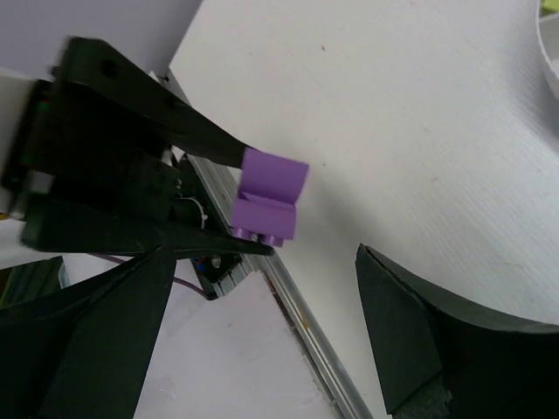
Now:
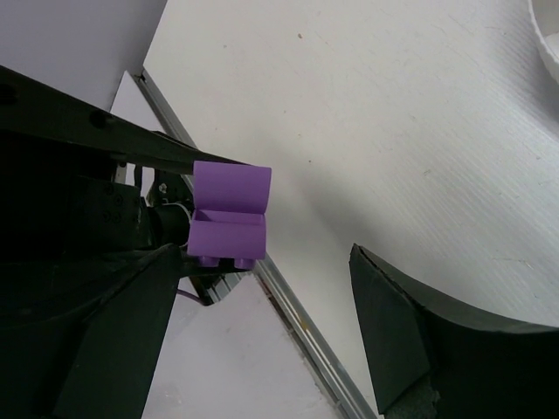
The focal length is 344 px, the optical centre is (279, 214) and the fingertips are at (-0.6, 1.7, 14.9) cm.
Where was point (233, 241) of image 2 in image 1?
[269, 220]
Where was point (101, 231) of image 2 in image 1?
[144, 198]
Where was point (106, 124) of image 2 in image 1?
[175, 106]
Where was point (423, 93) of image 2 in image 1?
[436, 107]
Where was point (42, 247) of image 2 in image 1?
[99, 202]
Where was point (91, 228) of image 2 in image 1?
[137, 193]
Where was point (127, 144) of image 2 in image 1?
[189, 127]
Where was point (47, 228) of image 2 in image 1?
[105, 186]
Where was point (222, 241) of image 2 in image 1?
[259, 218]
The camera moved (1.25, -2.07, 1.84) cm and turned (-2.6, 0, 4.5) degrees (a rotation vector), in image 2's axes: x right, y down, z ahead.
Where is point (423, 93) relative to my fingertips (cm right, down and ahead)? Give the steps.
Match in image 1: (436, 107)
Lens distortion: small
With the camera's turn undone = (436, 107) rotated by (2.6, 0, -4.5) degrees = (429, 77)
Parallax in y = 77 - 93 = -16 px
Pixels from centre = 77 - 214 = -137 px
Depth = (focal length × move down - pixels from centre × move ahead) / parallax = (344 × (-2.07) - (-137) × 1.84) / (-16) = (-712.08 - (-252.08)) / (-16) = -460 / (-16) = 28.8 cm
Right of the camera ≈ 12.2 cm
Down from the camera ≈ -10.3 cm
Offset = (right, down, depth) - fingertips = (12.2, -10.3, 28.8) - (-0.6, 1.7, 14.9) = (12.8, -12.0, 13.9) cm
Between the fingers? no
